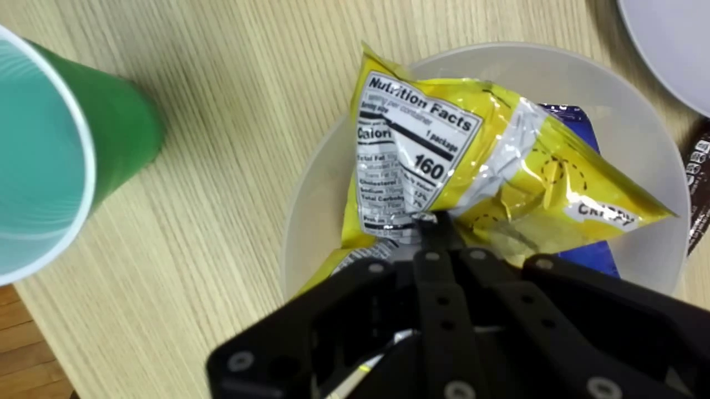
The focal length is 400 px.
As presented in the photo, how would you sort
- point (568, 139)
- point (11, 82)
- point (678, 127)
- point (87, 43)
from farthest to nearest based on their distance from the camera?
point (678, 127) > point (87, 43) > point (11, 82) > point (568, 139)

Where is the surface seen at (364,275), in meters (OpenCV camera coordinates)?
(0.002, 0.023, 0.116)

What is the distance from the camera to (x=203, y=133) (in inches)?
9.72

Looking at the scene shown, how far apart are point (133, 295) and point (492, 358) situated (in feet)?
0.832

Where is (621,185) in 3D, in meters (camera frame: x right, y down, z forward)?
(0.097, -0.003, 0.150)

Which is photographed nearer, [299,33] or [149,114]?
[149,114]

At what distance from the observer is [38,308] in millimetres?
261

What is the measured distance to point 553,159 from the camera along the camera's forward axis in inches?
6.01

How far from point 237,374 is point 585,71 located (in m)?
0.181

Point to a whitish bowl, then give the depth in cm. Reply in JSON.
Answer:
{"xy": [638, 138], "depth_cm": 19.6}

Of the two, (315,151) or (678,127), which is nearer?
(315,151)

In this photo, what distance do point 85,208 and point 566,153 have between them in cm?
17.1

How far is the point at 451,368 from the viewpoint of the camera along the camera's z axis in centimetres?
7.4

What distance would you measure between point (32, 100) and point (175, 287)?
13.3cm

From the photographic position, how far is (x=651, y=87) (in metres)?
0.272

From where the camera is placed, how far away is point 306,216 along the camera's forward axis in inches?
7.33

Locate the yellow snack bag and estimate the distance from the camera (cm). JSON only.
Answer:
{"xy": [474, 158], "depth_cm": 15.1}

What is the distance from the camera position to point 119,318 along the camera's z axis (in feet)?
0.881

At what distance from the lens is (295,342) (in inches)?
3.53
